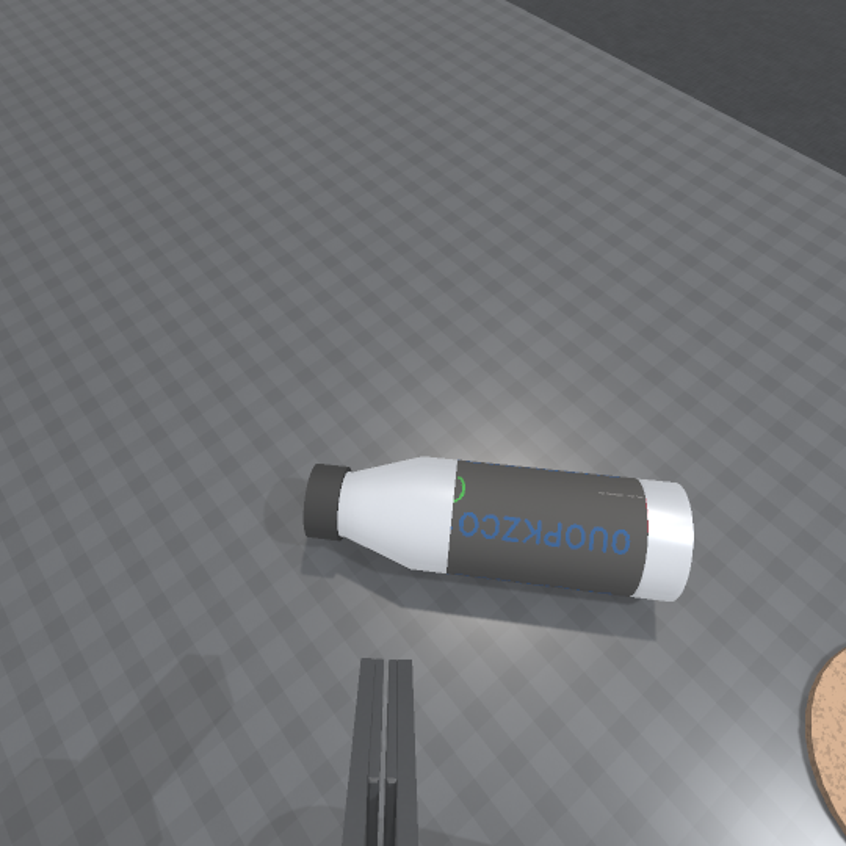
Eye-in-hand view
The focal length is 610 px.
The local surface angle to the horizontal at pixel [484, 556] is 59 degrees.
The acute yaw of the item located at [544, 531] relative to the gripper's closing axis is 6 degrees.
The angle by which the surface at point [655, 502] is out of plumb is 75 degrees.
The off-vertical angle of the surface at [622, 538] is 66 degrees.
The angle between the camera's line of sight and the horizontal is 60 degrees.
